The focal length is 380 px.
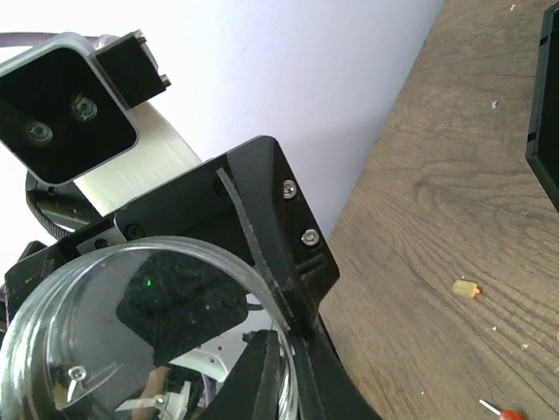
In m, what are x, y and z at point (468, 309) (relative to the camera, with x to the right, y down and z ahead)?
(0.190, 0.101, 0.377)

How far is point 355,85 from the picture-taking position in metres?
0.76

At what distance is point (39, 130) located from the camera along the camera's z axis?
0.14 meters

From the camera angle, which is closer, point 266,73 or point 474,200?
point 474,200

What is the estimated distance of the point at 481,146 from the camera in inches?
17.61

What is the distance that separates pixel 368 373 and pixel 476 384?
175 millimetres

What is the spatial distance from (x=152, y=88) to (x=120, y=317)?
0.09 metres

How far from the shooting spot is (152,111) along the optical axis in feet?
0.52

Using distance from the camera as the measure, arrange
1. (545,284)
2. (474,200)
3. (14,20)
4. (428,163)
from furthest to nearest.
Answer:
(14,20) > (428,163) > (474,200) > (545,284)

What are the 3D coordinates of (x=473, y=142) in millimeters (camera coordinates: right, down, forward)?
(239, -84, 464)

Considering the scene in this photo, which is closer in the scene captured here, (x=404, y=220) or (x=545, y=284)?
(x=545, y=284)

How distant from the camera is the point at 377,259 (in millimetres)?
576

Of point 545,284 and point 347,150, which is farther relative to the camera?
point 347,150

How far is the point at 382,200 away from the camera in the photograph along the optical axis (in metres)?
0.63

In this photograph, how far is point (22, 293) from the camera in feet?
0.41

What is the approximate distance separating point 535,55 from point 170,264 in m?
0.48

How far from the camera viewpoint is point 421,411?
38.3cm

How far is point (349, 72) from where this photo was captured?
2.472 feet

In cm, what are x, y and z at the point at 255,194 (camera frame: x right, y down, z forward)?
(-0.8, -0.5, 12.1)

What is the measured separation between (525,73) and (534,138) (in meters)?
0.20

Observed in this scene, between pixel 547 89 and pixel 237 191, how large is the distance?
0.28 m

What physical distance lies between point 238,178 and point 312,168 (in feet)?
2.22

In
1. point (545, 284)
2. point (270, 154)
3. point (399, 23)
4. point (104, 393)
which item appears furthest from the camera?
point (399, 23)
